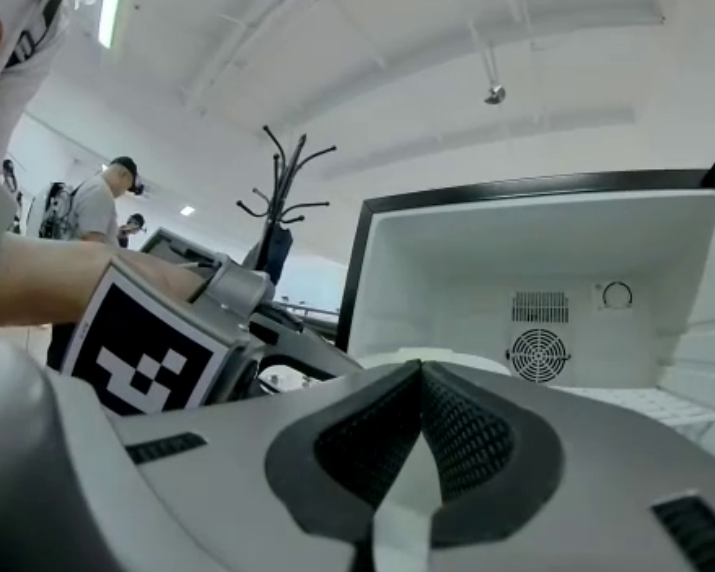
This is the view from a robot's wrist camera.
**Question:** Which one is closer to the lens, the white-walled fridge at (468, 251) or the open fridge at (548, 245), in this image? Answer in a sentence.
**Answer:** The open fridge is in front.

**Question:** Tell me how far into the scene the surface at (394, 95) sits, measured from the camera. Answer in a sentence.
**Answer:** It's roughly 322 cm from the lens.

**Question:** What is the depth value of the surface at (517, 339)? Tell me briefly.
**Answer:** Maybe 43 cm.

**Question:** Could you estimate how far the surface at (380, 180) is from the camera? Answer in a sentence.
**Answer:** Its depth is about 571 cm.

**Question:** How much distance separates the camera from the surface at (352, 39)? Tell me briefly.
**Answer:** Approximately 243 cm.

**Question:** Seen from the camera, which is farther off, the surface at (424, 235) or the surface at (600, 118)? Answer in a sentence.
**Answer:** The surface at (600, 118) is the farther one.

**Question:** Estimate the real-world distance between the white-walled fridge at (468, 251) and the open fridge at (548, 245). Tell me briefly.
**Answer:** Around 13 cm, point to point.

**Question:** Would you say the surface at (432, 240) sits under 90 cm away from the camera? Return a boolean.
**Answer:** True

